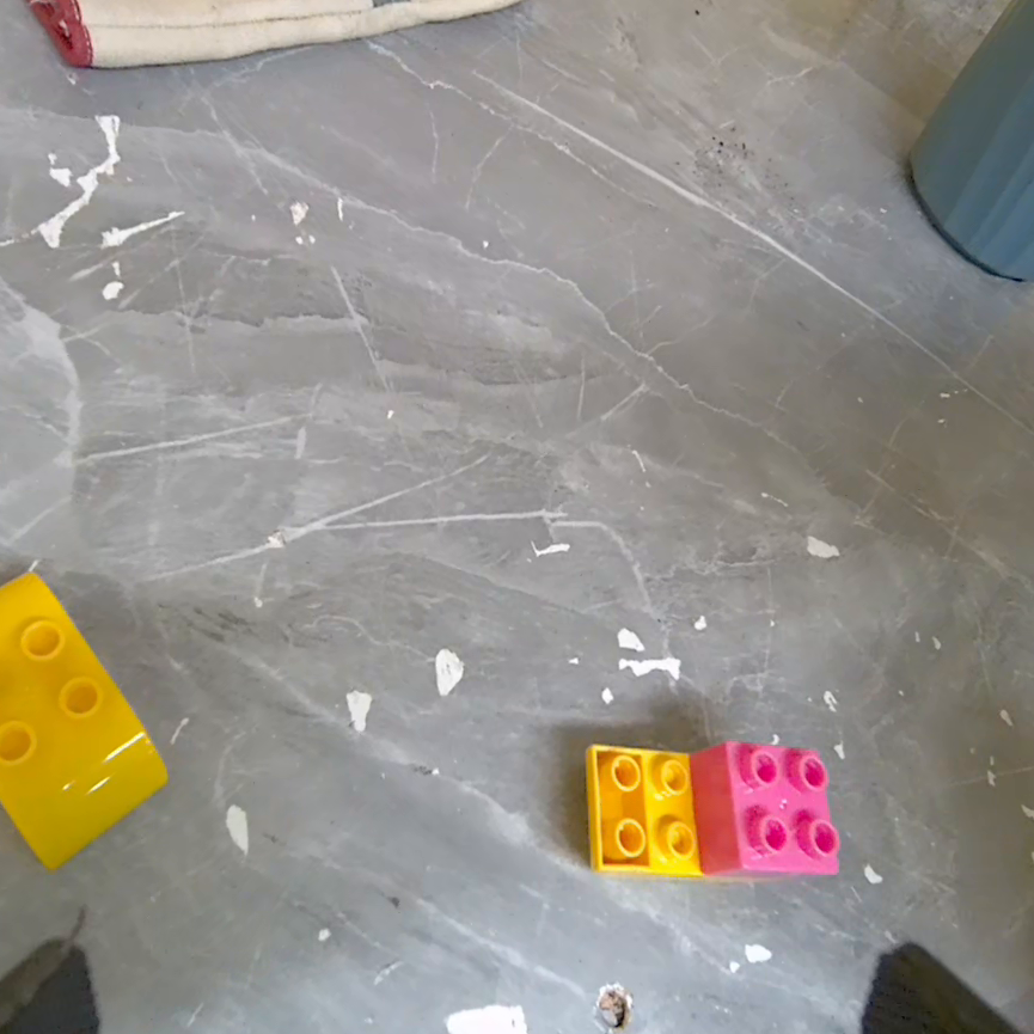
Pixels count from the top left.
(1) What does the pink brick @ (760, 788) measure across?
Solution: about 37 mm
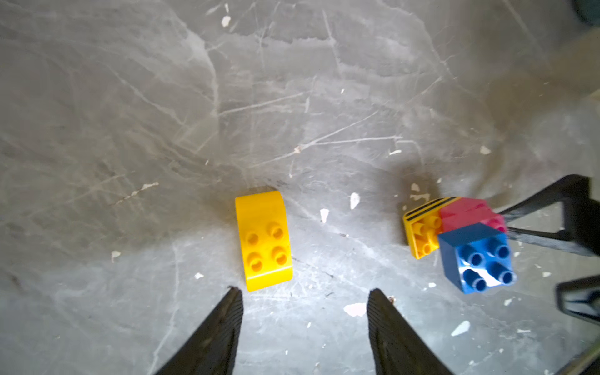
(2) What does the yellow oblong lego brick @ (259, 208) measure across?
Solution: about 31 mm
